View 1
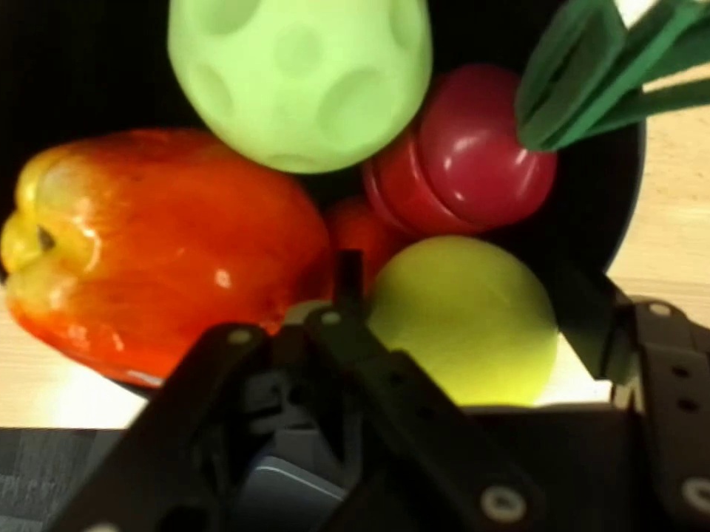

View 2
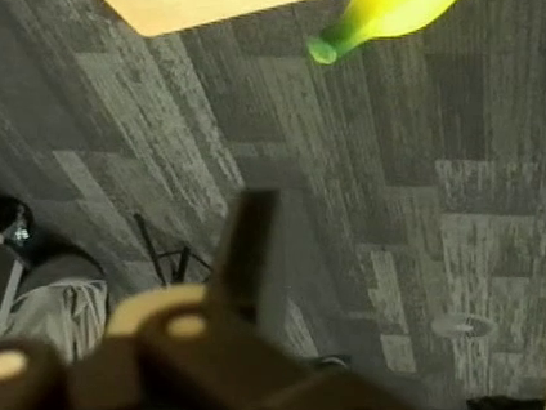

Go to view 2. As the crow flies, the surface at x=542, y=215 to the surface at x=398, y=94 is 0.609 metres.
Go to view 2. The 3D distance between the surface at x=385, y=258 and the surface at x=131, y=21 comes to 2.185 metres.
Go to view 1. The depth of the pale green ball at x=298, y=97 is 0.117 metres.
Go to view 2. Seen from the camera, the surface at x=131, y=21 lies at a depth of 0.513 metres.
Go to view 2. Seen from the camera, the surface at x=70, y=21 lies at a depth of 1.933 metres.
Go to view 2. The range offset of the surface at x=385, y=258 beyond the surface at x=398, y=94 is 0.685 metres.
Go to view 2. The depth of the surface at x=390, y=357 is 3.300 metres.
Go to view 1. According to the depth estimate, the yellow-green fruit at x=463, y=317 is 0.142 metres from the camera.
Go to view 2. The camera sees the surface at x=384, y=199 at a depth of 2.358 metres.
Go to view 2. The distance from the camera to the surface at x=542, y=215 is 2.324 metres.
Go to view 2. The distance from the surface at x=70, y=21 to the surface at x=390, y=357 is 1.824 metres.
